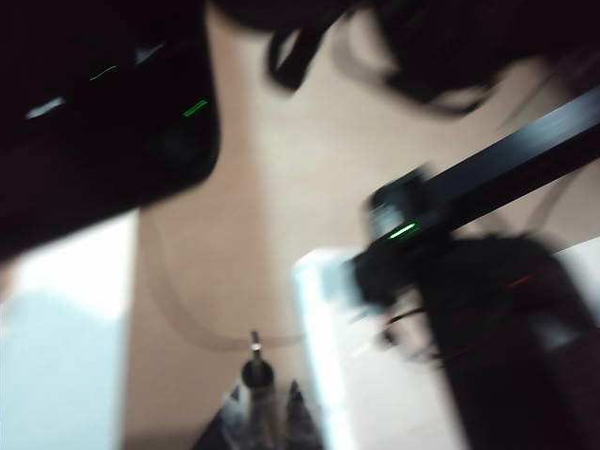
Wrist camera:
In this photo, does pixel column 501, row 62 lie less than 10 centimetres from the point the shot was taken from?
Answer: No
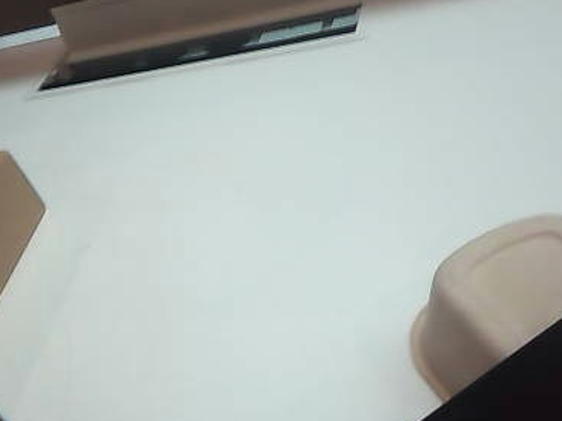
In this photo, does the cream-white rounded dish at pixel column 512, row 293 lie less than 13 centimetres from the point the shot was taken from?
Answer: No
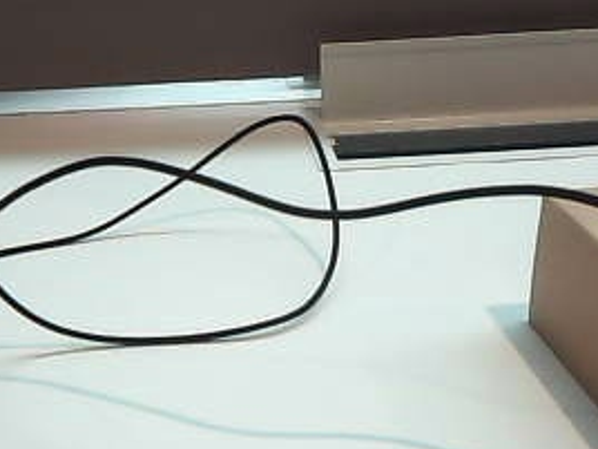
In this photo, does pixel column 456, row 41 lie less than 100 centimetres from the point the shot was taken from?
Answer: Yes
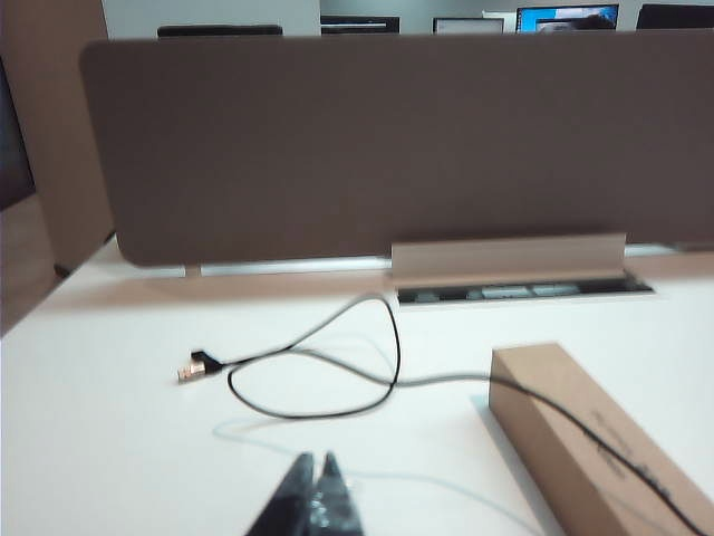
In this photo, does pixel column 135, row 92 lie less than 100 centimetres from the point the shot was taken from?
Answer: Yes
